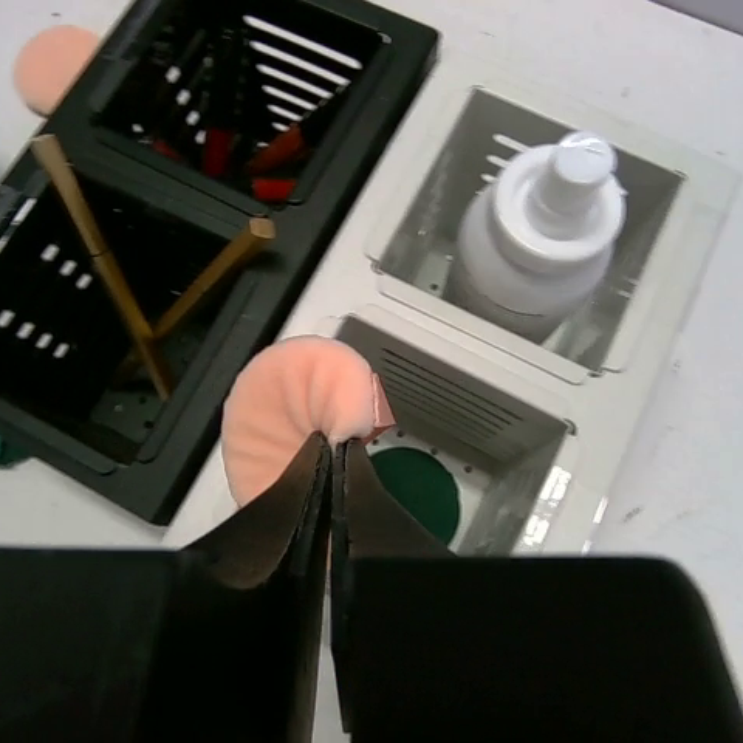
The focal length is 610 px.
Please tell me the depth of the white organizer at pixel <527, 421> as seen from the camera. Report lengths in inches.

7.5

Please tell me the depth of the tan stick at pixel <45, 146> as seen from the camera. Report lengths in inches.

7.5

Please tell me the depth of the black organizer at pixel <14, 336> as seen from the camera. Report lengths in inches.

8.5

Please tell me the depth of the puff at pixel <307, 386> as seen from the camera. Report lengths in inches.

5.8

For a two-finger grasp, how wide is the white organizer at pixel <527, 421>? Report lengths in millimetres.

105

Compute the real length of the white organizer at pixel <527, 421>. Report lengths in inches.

6.0

